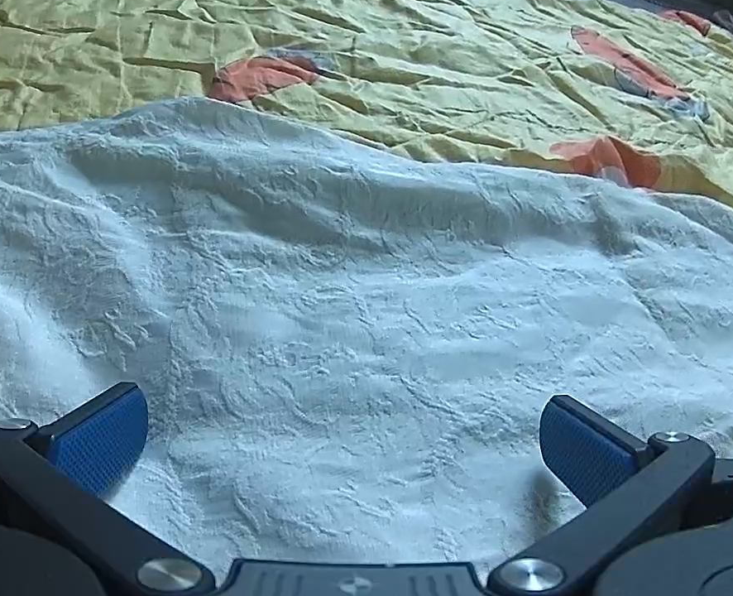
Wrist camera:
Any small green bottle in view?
No.
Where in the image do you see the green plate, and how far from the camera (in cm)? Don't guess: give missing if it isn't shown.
missing
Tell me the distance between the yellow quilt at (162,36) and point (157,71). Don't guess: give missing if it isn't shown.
Roughly 5.5cm.
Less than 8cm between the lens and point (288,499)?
No.
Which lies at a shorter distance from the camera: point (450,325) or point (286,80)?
Point (450,325).
